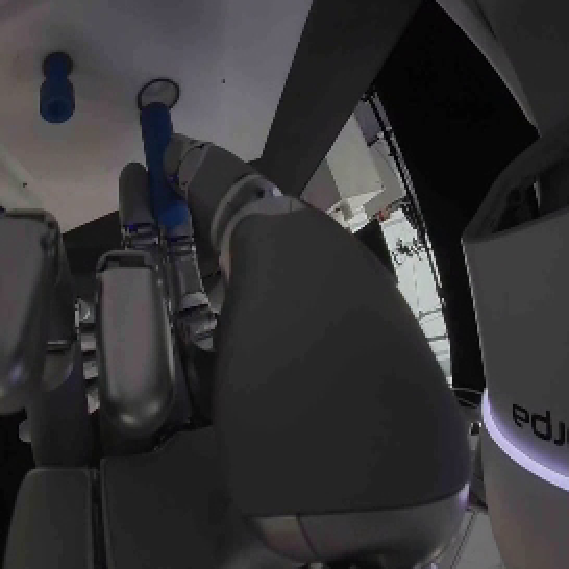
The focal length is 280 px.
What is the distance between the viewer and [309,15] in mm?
122

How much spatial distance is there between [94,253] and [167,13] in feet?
0.720

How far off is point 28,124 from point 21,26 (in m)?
0.045

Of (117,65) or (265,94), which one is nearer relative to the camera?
(117,65)

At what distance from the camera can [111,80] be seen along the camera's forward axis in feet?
0.305

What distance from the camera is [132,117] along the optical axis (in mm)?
120

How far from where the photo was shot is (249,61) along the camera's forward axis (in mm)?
132

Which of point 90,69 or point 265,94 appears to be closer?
point 90,69

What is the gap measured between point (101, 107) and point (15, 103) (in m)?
0.041

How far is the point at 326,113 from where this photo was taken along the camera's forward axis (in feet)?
0.752

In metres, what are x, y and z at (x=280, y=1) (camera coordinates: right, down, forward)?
(0.002, -0.106, 0.106)

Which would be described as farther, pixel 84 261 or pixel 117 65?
pixel 84 261

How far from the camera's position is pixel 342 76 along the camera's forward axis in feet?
0.620

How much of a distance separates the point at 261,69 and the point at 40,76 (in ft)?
0.379

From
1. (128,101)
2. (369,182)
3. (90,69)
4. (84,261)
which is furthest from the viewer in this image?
(369,182)

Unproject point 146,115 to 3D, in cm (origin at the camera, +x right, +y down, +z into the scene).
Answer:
(-6.5, -6.5, 11.4)

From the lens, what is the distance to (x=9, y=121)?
0.075m

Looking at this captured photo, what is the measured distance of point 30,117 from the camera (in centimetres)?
8.1

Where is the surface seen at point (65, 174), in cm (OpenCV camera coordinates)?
(-12.5, -5.0, 12.5)

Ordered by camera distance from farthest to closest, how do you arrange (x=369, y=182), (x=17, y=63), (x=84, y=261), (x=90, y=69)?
(x=369, y=182) → (x=84, y=261) → (x=90, y=69) → (x=17, y=63)

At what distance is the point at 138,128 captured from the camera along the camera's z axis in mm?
128

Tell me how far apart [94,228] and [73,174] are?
0.258 ft

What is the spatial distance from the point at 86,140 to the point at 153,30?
6.3cm
